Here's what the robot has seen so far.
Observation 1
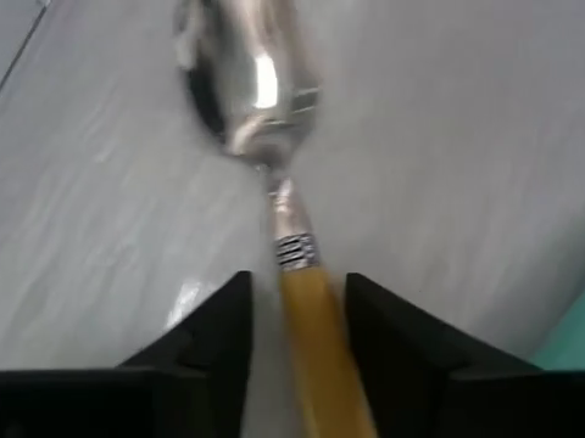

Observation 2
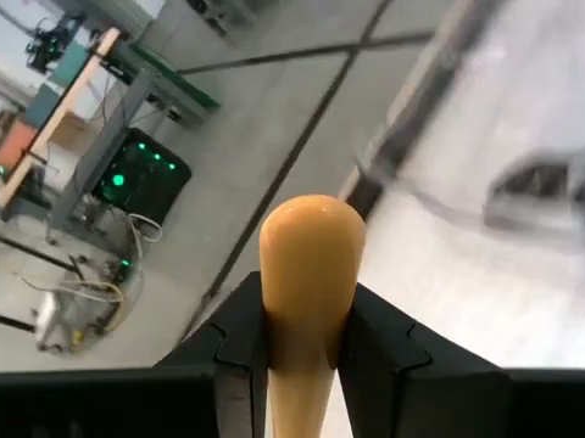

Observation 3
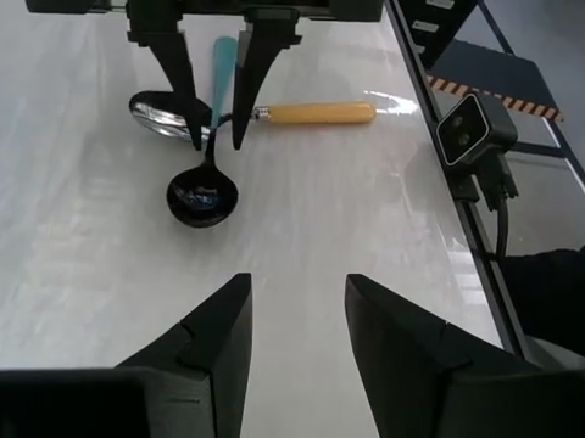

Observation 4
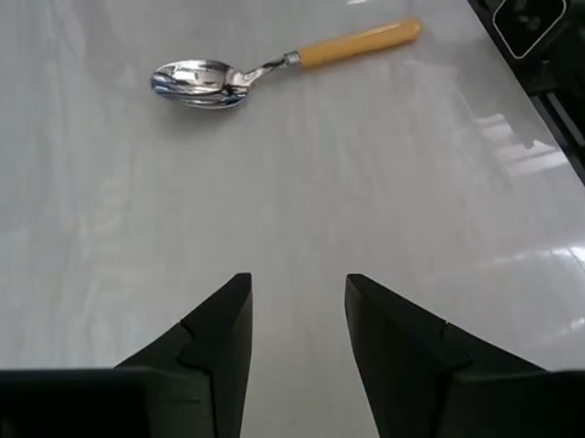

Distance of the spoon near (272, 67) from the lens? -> Approximately 10.2 in
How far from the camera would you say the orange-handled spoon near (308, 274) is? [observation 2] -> Approximately 3.0 in
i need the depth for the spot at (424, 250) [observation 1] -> Approximately 3.9 in
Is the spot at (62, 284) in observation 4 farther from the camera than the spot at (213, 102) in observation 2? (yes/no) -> No
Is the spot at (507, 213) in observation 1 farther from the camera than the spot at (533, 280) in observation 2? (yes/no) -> No
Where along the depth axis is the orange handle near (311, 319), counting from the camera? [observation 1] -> Approximately 3.8 in
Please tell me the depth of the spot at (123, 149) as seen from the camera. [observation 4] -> Approximately 9.1 in
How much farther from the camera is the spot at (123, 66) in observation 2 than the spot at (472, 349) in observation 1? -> 75.0 in
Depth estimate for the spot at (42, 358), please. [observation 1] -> Approximately 3.5 in
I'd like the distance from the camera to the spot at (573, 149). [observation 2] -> Approximately 10.6 in
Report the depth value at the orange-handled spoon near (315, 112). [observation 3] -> Approximately 11.9 in
